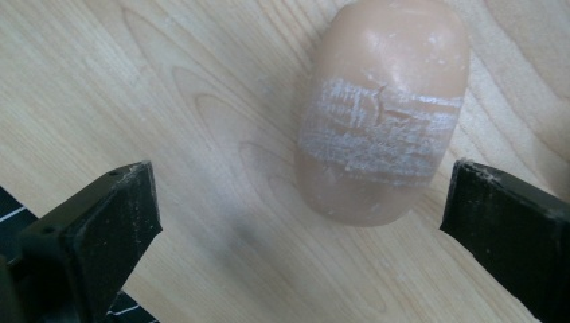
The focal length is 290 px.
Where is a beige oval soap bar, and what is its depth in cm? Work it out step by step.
Position in the image: (385, 104)
Edges: (311, 94), (454, 126)
Size in pixels = √((454 - 311)² + (126 - 94)²) = 147 px
Real size ≈ 5.3 cm
Distance = focal length × real size / size in pixels = 290 × 5.3 / 147 = 10.5 cm
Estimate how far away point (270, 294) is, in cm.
17.3
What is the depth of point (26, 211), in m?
0.18
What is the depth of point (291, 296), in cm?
17.2
